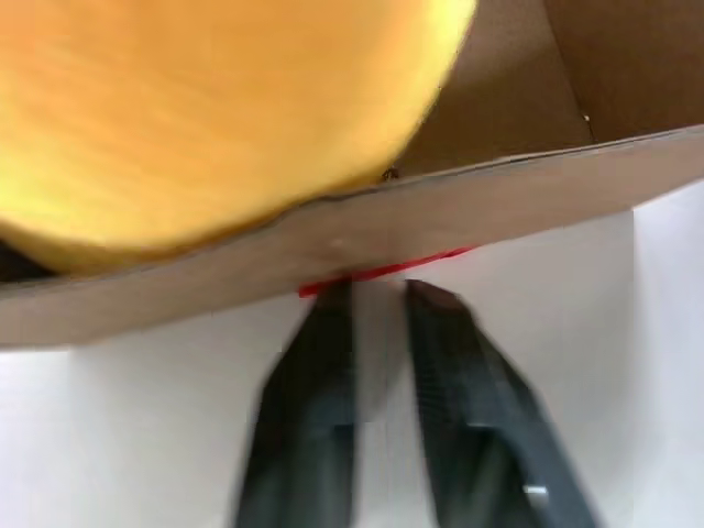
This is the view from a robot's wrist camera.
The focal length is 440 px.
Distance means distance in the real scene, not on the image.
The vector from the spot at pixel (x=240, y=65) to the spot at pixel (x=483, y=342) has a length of 2.2 in.
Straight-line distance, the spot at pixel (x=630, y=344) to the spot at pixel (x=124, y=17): 4.8 in.
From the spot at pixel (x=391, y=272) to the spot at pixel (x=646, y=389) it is 2.8 in.
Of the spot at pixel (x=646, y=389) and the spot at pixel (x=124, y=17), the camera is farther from the spot at pixel (x=646, y=389).
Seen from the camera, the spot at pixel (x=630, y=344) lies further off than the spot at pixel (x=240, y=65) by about 2.1 in.
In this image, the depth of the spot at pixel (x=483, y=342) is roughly 2.8 in.
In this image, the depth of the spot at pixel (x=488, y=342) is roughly 2.9 in.
